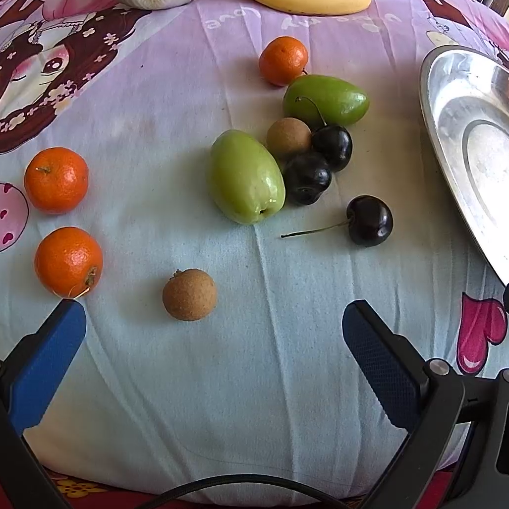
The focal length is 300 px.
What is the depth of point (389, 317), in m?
0.132
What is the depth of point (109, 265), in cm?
15.5
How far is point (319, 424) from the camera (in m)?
0.116
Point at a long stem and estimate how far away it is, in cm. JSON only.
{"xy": [347, 220], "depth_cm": 15.3}
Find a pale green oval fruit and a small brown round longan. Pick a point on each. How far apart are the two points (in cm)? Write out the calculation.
Pale green oval fruit: at (245, 177), depth: about 13.8 cm
Small brown round longan: at (190, 291), depth: about 13.1 cm
Gap in the image plane: about 5.7 cm
Depth gap = 13.8 - 13.1 = 0.7 cm
Straight-line distance = sqrt(gap in the image plane^2 + depth gap^2) = sqrt(5.7^2 + 0.7^2) = 5.7 cm
